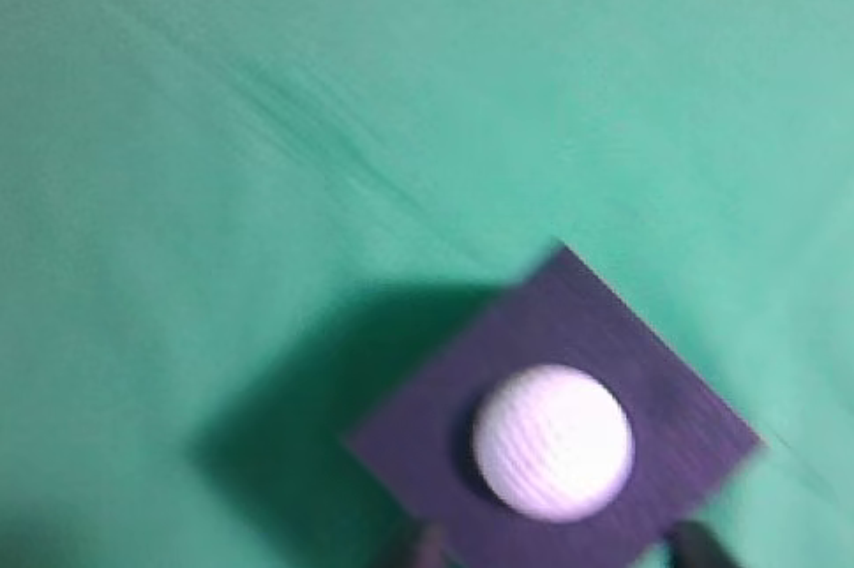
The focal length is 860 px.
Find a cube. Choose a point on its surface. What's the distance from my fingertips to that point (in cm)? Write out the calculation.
Where the fingertips would meet: at (546, 513), depth ≈ 12.1 cm
Cube: at (680, 436), depth ≈ 23.8 cm
Forward = object depth - fingertip depth = 23.8 - 12.1 = 11.7 cm
Right of the fingertips ≈ 3.6 cm
Down from the fingertips ≈ 0.3 cm
Distance = √(forward² + right² + down²) = √(11.7² + 3.6² + 0.3²) = 12.2 cm
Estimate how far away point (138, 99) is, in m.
0.341
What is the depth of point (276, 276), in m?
0.332
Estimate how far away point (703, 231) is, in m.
0.332
